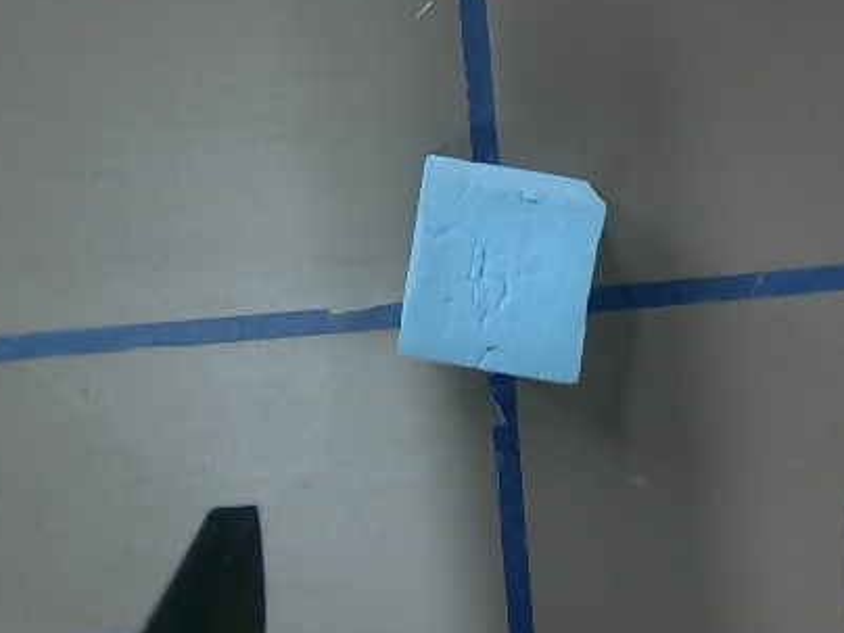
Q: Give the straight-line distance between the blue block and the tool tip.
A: The gap is 15 cm.
